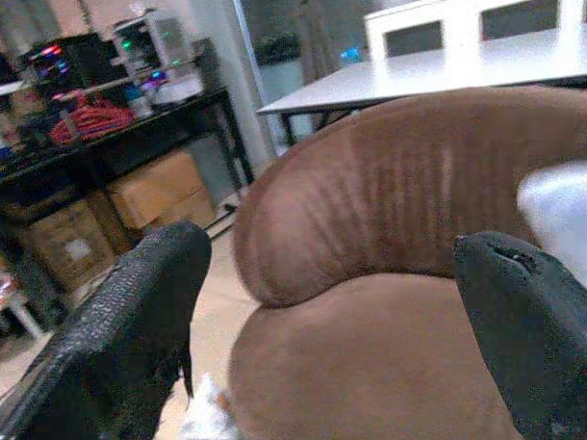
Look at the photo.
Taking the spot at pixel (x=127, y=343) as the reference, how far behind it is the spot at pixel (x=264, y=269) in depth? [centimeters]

77.7

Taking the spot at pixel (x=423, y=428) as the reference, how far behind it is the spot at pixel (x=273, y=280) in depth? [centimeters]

31.2

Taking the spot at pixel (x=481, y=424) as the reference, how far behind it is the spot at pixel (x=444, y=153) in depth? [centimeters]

24.6

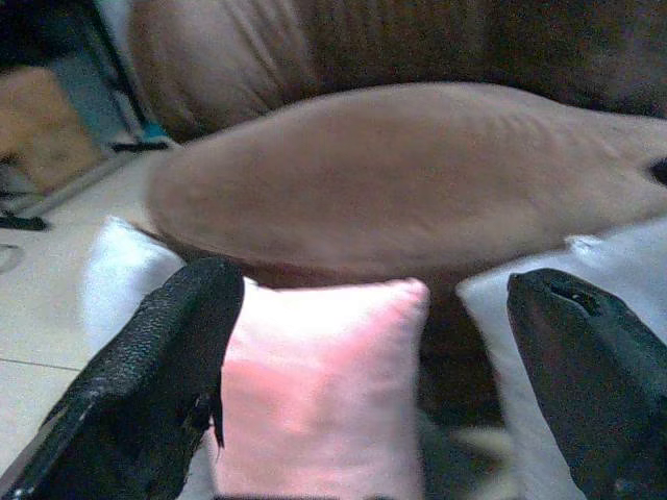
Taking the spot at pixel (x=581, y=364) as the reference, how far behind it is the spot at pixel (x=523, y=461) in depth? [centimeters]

36.4

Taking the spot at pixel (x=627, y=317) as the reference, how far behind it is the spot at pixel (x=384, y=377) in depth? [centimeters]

30.5

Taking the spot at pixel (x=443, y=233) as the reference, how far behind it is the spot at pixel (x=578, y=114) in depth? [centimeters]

13.3

